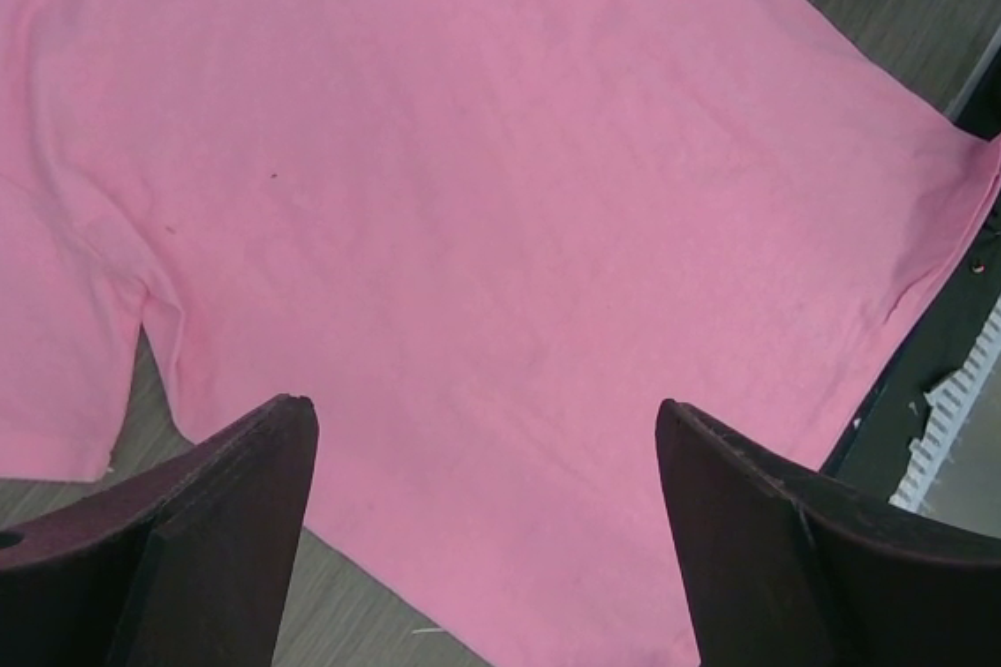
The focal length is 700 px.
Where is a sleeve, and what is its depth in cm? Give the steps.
Position in the image: (36, 325)
Edges: (38, 202), (38, 479)
Size in pixels = 479 - 202 = 277 px
Physical size ≈ 13.7 cm
Distance from the camera = focal length · physical size / size in pixels = 700 · 13.7 / 277 = 34.6 cm
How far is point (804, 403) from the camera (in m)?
0.44
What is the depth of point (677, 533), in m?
0.13
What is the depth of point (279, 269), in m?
0.37
